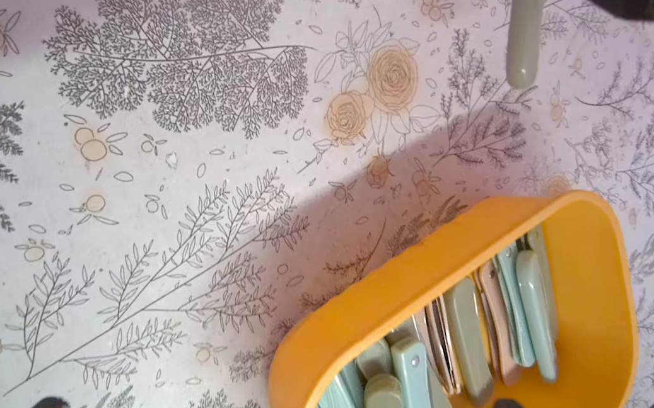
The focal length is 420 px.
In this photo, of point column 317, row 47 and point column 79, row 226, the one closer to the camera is point column 79, row 226.
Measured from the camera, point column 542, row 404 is 32.7 centimeters away.
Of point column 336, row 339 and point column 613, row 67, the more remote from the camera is point column 613, row 67.
